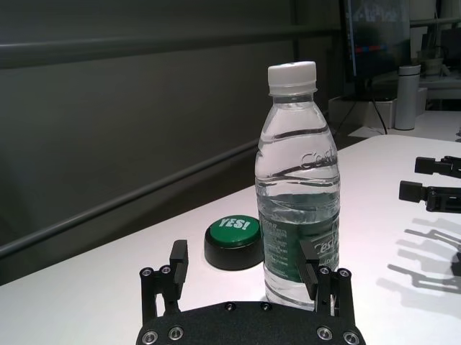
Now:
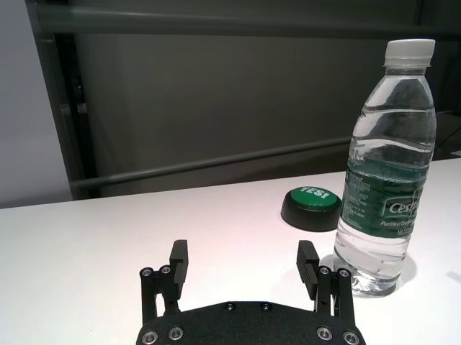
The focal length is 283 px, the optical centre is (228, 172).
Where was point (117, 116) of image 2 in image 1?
out of view
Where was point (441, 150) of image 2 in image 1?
[340, 133]
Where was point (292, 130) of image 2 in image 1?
[205, 141]
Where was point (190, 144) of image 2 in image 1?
[97, 181]
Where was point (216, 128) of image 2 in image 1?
[123, 157]
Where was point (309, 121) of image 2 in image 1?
[220, 129]
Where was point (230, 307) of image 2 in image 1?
on the gripper
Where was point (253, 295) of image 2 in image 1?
out of view
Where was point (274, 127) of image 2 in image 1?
[186, 142]
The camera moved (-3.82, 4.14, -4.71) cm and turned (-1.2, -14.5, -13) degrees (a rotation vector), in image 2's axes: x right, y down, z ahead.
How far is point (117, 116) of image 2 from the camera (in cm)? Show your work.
Match in image 1: out of view, so can't triangulate
Depth ~ 87.8 cm
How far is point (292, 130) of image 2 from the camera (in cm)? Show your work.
Match in image 1: (205, 141)
Lens distortion: small
Without the rotation = (205, 141) rotated by (1.2, 14.5, 13) degrees = (285, 138)
Parallax in y = 138 - 130 = 8 px, too small to triangulate
Depth ~ 114.2 cm
